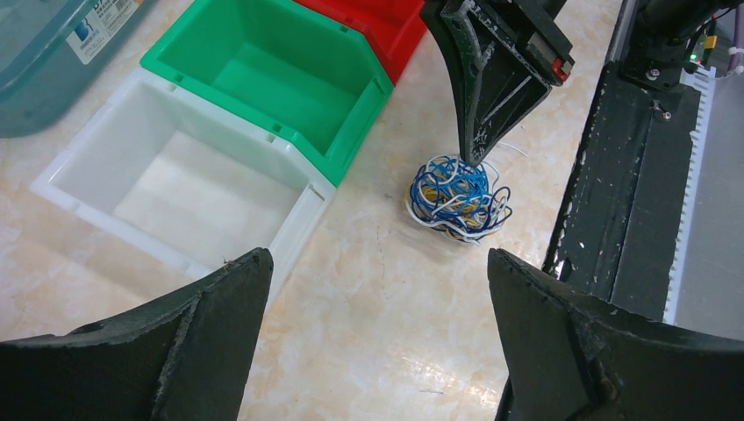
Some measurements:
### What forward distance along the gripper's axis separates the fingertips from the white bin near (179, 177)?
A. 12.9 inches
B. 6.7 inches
B. 6.7 inches

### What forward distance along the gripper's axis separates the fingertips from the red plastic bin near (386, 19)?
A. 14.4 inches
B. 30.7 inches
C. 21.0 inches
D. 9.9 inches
A. 14.4 inches

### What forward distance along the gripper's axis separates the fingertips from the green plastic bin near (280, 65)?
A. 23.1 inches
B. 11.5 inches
B. 11.5 inches

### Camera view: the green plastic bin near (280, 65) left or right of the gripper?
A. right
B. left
B. left

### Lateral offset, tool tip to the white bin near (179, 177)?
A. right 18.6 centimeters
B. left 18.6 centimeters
B. left 18.6 centimeters

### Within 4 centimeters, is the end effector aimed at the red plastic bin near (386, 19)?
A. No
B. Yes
A. No

